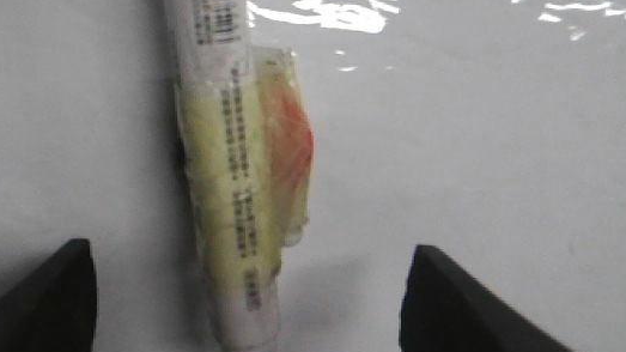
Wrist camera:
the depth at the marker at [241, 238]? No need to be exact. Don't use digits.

Twelve centimetres.

